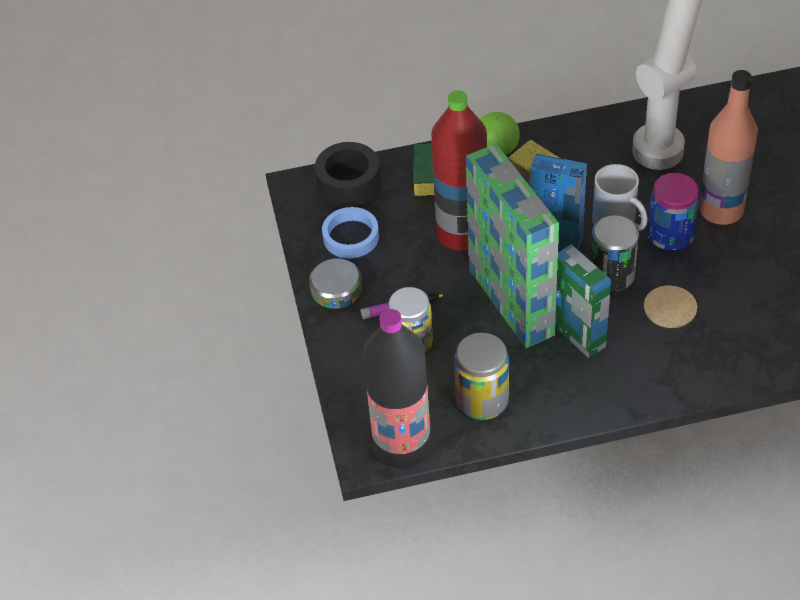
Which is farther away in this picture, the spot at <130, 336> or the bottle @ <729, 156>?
spot at <130, 336>
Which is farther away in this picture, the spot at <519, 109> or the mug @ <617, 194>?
spot at <519, 109>
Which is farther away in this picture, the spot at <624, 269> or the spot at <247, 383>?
spot at <247, 383>
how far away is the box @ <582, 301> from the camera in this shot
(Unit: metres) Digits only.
2.40
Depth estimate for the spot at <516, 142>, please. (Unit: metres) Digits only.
2.74
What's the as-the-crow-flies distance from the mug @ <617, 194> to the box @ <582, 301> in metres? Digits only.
0.25
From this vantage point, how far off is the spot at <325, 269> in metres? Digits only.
2.58
